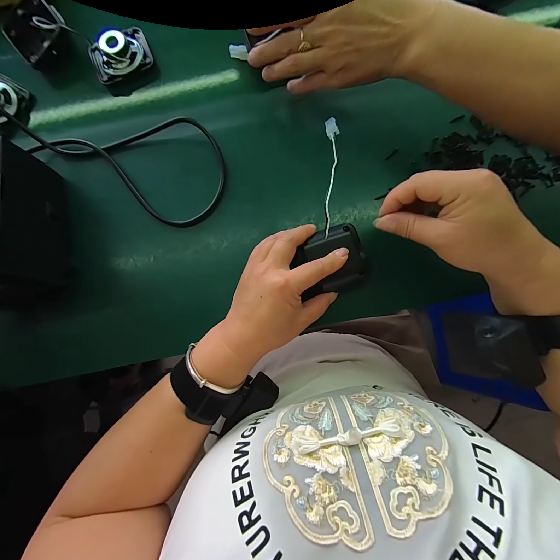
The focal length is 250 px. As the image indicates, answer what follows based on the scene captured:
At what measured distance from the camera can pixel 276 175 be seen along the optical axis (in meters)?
0.297

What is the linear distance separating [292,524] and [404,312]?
1.261 ft

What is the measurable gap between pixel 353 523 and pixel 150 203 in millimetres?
340

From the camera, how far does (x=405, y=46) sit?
230mm

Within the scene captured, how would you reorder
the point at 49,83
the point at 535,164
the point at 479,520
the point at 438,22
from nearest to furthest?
the point at 479,520 < the point at 438,22 < the point at 535,164 < the point at 49,83

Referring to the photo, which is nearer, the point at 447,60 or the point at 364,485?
the point at 364,485

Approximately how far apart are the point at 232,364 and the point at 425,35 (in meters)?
0.332

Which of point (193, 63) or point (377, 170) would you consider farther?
point (193, 63)

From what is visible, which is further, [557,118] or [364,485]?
[557,118]

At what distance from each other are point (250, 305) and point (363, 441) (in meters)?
0.138

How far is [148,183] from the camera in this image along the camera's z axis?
301mm

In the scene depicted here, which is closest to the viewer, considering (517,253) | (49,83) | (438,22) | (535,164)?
(517,253)

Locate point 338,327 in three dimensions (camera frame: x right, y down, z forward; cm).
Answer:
(10.2, 8.3, 44.6)

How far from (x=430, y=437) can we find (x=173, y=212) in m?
0.322

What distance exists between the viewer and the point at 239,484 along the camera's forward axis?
17.6 cm

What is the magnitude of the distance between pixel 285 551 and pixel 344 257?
0.697ft

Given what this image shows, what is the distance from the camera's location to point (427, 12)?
21.1 cm

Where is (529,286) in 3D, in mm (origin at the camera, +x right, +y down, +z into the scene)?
(187, 5, 190)

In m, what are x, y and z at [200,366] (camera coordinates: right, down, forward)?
(-0.070, 0.077, 0.224)

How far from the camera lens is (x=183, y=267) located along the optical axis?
0.289 m

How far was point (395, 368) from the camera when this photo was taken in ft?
1.239

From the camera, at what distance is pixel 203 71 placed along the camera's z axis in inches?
14.92

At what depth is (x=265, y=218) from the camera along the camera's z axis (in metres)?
0.293
